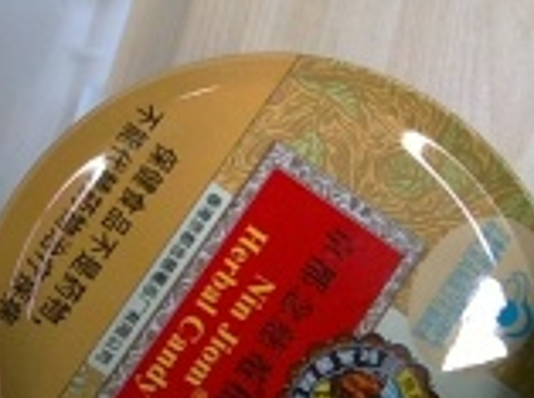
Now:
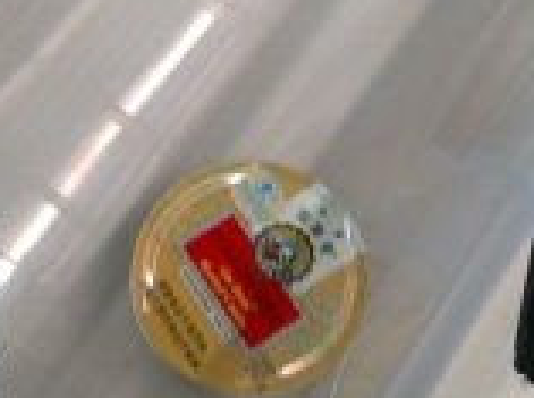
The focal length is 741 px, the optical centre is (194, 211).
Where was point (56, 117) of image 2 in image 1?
out of view
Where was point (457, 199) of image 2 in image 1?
out of view
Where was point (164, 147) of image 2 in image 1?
out of view
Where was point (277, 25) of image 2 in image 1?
out of view
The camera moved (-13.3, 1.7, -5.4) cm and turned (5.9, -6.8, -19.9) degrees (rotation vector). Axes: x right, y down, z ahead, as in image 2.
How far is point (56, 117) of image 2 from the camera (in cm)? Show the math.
Same point in image 1: out of view, so can't triangulate
Depth by eye ≈ 25.6 cm
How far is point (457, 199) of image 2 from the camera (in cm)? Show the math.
Same point in image 1: out of view, so can't triangulate
Depth by eye ≈ 24.8 cm
